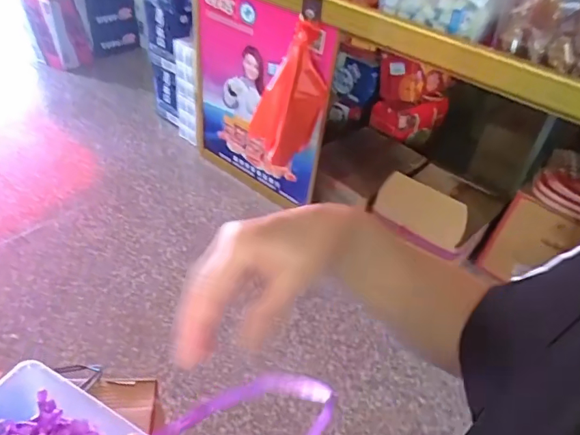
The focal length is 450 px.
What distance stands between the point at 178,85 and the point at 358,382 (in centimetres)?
145.6

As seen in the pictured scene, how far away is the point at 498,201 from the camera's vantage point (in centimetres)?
168.6

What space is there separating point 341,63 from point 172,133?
2.780ft

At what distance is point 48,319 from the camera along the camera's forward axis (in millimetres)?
1231

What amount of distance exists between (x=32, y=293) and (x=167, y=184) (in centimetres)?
68.8

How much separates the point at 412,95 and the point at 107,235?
1.435 metres

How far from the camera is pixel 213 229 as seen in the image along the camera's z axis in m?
1.567

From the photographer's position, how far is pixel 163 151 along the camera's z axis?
205.2cm

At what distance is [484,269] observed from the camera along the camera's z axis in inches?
60.68

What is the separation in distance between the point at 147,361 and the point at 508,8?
4.036 ft

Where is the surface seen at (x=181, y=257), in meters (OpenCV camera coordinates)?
(-0.354, 0.132, 1.452)

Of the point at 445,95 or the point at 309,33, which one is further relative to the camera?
the point at 445,95

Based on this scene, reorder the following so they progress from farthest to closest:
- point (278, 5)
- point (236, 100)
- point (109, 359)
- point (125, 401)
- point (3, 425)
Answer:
point (236, 100) → point (278, 5) → point (109, 359) → point (125, 401) → point (3, 425)

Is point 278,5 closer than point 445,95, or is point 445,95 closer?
point 278,5

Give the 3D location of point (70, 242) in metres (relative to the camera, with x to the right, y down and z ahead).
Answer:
(-0.732, 0.082, 1.479)

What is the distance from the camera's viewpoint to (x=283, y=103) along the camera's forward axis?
1366 millimetres

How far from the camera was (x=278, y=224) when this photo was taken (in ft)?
0.988

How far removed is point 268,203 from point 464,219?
2.301 ft

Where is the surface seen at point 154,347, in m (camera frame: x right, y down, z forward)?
(-0.353, 0.341, 1.152)

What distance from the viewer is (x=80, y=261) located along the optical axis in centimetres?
142.8

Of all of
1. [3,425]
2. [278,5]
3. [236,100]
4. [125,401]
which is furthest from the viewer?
[236,100]

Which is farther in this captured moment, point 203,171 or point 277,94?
point 203,171

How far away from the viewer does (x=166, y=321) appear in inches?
49.55
